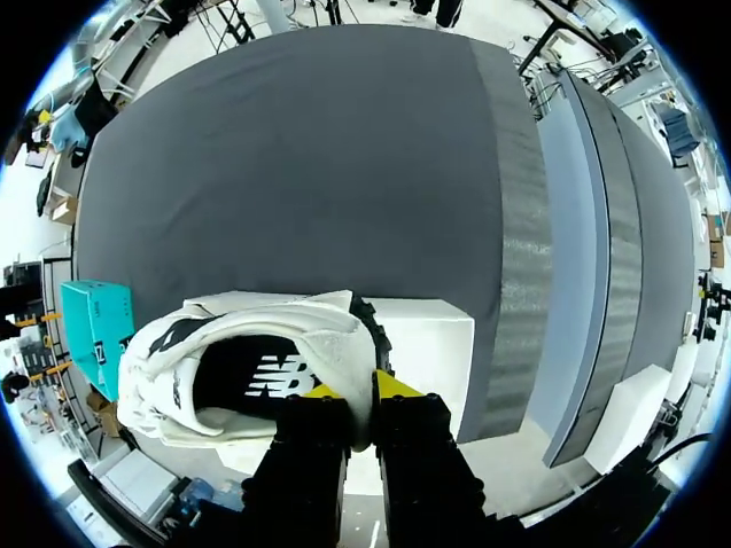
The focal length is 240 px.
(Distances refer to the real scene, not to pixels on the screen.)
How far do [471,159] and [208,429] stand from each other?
1.611 ft

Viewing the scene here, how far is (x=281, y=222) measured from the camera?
15.51 inches

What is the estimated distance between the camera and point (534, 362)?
0.388m

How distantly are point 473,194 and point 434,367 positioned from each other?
0.972ft

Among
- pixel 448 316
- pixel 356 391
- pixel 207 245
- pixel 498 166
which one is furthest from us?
pixel 207 245

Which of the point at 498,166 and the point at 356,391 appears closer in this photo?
the point at 356,391

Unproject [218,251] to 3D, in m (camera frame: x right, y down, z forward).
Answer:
(-0.280, -0.044, 0.402)

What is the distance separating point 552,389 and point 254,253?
720 mm

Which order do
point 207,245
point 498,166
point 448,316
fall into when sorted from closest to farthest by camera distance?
1. point 448,316
2. point 498,166
3. point 207,245

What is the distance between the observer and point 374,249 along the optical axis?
1.280 ft

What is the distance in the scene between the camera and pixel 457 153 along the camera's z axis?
375mm

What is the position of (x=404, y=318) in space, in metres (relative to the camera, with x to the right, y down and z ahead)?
(0.042, 0.048, 0.257)

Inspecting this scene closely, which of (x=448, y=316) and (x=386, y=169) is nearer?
(x=448, y=316)

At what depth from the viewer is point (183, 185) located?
398 mm

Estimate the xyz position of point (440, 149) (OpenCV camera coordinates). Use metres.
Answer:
(0.132, -0.222, 0.376)

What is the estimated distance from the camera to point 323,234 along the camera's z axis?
1.287ft

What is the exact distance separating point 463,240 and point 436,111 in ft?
0.833

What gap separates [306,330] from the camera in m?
0.110

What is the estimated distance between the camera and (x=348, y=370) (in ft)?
0.324

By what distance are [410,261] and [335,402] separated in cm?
32.3

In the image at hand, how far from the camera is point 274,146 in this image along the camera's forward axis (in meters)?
0.387

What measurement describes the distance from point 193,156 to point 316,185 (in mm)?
321
